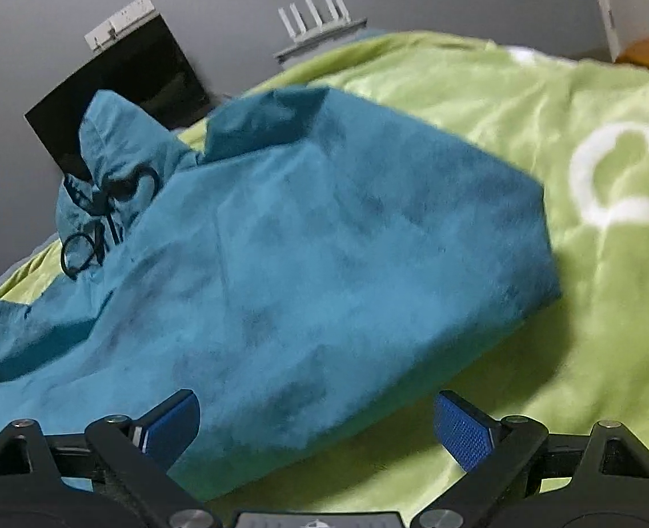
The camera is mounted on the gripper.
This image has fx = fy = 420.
From the lens, point (467, 26) is about 1.80m away.
distance from point (597, 92) to point (343, 35) is roughly 1.71m
From the viewpoint of this photo, point (343, 35) is 1.74m away.
The picture puts point (199, 83) at a depth of 1.77m.
From the viewpoint of this photo, point (139, 461) is 0.07m away.
Ranking point (170, 84) and point (597, 92) by depth, the farther comes out as point (170, 84).
Measured from the camera, point (121, 203) is 0.50m away.
Between point (467, 26) and point (199, 83), the distance is 1.34m.
